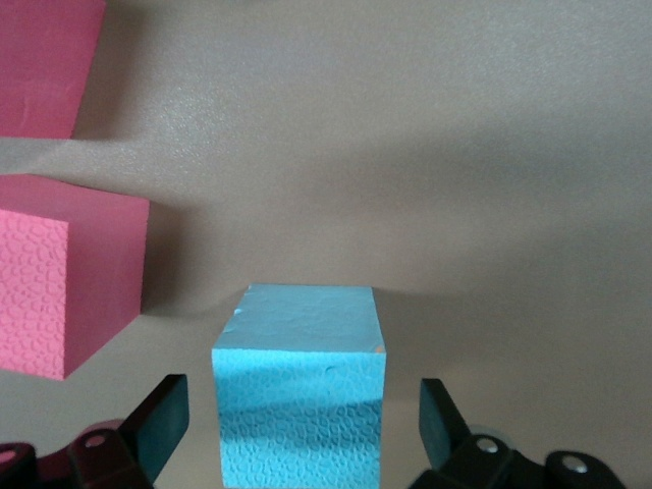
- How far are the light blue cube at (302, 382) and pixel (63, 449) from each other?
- approximately 69 millimeters
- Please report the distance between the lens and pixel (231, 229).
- approximately 184 millimeters
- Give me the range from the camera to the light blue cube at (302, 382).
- approximately 132 millimeters
